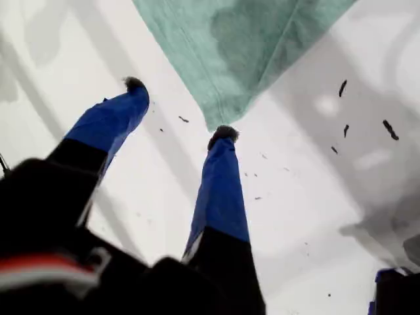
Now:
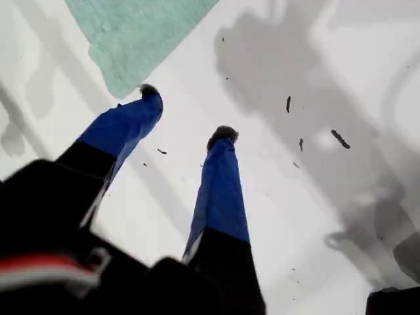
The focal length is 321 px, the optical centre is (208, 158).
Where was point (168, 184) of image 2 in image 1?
[186, 151]
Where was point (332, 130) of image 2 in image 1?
[384, 121]
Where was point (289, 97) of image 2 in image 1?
[345, 81]
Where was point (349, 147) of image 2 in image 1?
[397, 139]
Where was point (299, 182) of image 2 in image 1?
[334, 167]
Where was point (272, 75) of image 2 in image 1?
[330, 52]
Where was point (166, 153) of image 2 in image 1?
[188, 121]
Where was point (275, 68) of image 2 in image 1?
[336, 45]
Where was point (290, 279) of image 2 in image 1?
[302, 254]
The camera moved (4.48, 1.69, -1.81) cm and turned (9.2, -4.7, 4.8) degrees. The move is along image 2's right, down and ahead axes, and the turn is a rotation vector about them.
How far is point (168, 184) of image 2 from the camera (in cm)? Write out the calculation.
Match in image 1: (186, 151)
Lens distortion: small
With the camera's turn undone = (186, 151) rotated by (-9.2, 4.7, -4.8) degrees = (214, 204)
Parallax in x = 214 - 168 = 46 px
Pixels from centre = 214 - 208 = 6 px
Depth = (focal length * move right - pixels from centre * move ahead) / parallax = (321 * 4.48 - 6 * (-1.81)) / 46 = (1438.08 - (-10.86)) / 46 = 1448.94 / 46 = 31.5 cm
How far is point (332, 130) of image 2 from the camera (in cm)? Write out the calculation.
Match in image 1: (384, 121)
Lens distortion: small
With the camera's turn undone = (384, 121) rotated by (-9.2, 4.7, -4.8) degrees = (416, 156)
Parallax in x = 416 - 332 = 84 px
Pixels from centre = 416 - 208 = 208 px
Depth = (focal length * move right - pixels from centre * move ahead) / parallax = (321 * 4.48 - 208 * (-1.81)) / 84 = (1438.08 - (-376.48)) / 84 = 1814.56 / 84 = 21.6 cm
